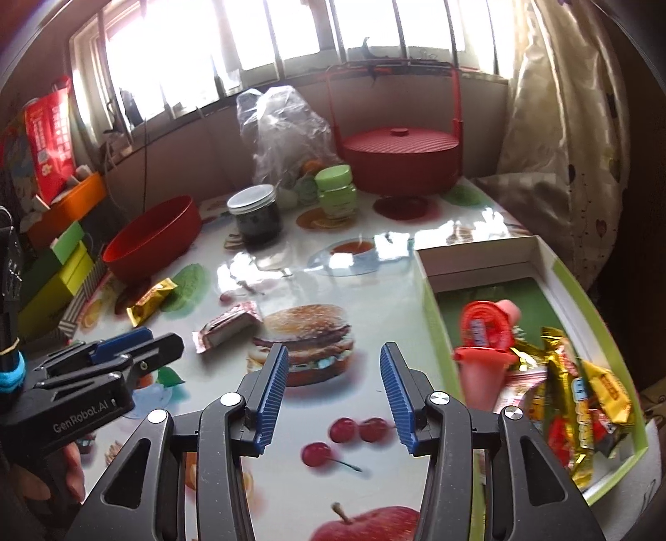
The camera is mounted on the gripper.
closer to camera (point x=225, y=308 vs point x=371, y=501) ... point x=371, y=501
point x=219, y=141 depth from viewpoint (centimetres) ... 48
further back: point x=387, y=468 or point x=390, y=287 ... point x=390, y=287
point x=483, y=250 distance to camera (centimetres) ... 22
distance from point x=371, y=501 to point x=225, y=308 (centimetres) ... 23
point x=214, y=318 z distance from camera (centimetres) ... 25
